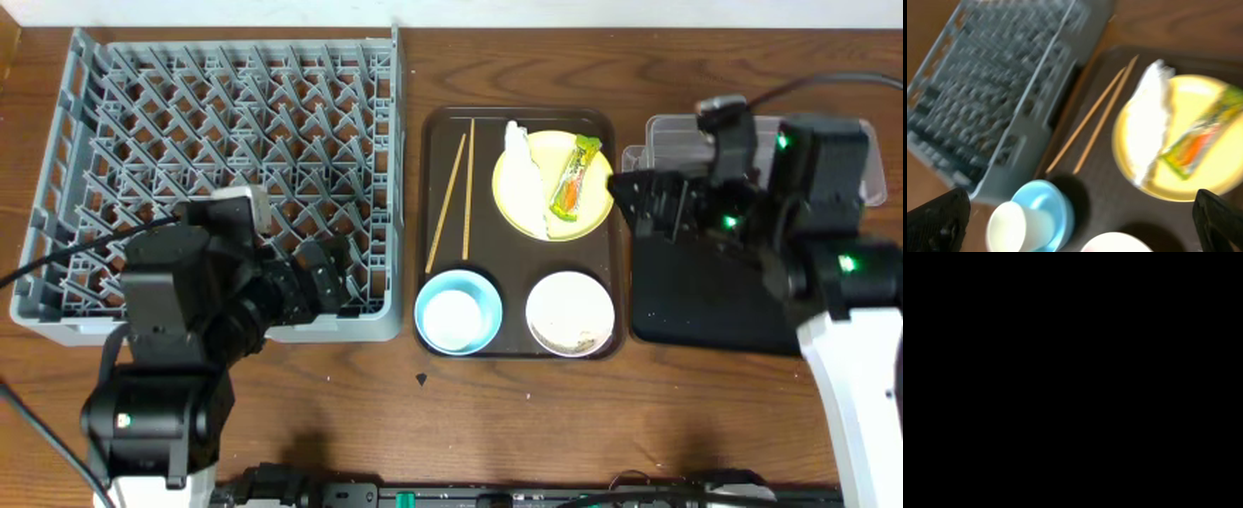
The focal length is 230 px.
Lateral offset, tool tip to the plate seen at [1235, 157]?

Compared with the fingertips, the plate seen at [1235, 157] sits off to the side by 19.8 cm to the right.

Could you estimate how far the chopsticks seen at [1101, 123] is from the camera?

In this image, the depth of the chopsticks seen at [1101, 123] is roughly 40.5 cm.

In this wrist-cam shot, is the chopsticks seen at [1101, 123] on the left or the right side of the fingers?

Compared with the jaws, the chopsticks seen at [1101, 123] is off to the right.

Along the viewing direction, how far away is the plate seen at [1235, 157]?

The plate seen at [1235, 157] lies at roughly 28.7 cm from the camera.

